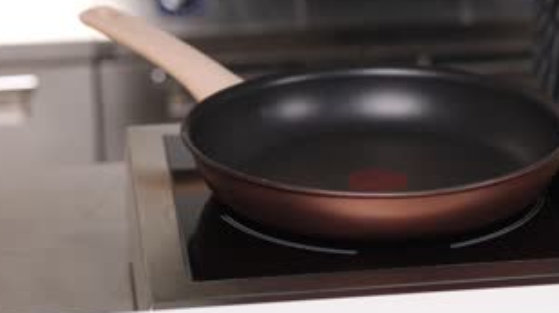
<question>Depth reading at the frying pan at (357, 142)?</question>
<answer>1.7 m.</answer>
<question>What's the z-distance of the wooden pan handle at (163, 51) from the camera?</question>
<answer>1.7 m.</answer>
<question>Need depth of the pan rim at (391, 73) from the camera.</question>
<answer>1.7 m.</answer>
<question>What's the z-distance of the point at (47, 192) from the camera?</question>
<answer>1.8 m.</answer>
